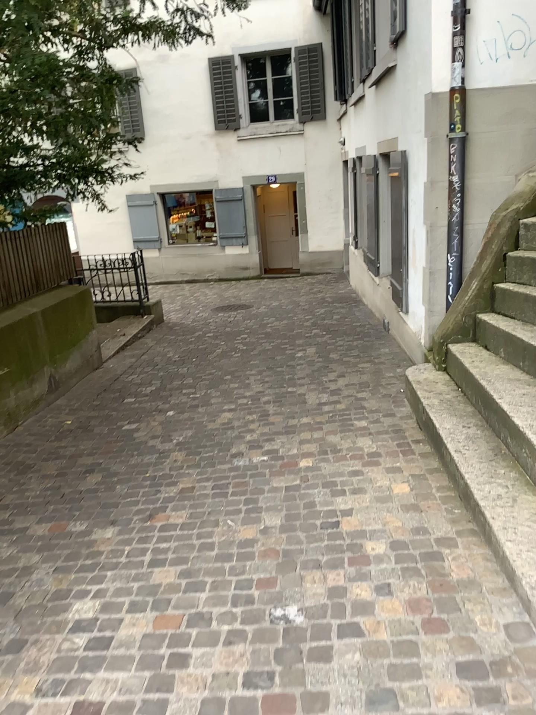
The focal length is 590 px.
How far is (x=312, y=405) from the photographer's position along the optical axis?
14.8 ft

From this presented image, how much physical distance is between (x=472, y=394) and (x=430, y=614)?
5.88 feet

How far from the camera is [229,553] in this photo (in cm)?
267

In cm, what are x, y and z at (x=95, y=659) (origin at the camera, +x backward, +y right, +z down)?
(-210, -61, 110)

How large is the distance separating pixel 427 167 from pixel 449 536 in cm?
289

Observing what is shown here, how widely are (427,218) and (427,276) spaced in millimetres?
446

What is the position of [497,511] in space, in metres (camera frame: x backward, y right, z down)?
(-2.51, 0.97, 0.68)

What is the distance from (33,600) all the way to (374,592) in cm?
142

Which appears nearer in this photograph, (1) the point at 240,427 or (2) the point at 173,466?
(2) the point at 173,466

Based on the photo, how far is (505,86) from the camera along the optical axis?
4.18 meters

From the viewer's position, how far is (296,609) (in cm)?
224

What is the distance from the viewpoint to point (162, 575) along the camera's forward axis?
256 centimetres

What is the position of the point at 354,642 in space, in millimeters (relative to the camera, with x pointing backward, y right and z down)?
(-2035, 301, 1004)

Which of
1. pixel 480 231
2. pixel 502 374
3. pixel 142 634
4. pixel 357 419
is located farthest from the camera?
pixel 480 231

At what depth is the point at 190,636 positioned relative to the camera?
2156 mm

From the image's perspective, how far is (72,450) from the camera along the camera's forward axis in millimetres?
4129

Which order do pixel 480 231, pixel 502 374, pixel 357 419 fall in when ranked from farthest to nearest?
pixel 480 231, pixel 357 419, pixel 502 374

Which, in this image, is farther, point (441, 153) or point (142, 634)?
point (441, 153)

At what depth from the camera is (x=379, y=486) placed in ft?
10.2

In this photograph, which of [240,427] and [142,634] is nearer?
[142,634]

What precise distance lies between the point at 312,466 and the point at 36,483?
1.71 metres

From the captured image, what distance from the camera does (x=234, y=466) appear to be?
11.8 ft

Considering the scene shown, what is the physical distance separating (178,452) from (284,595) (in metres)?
1.71
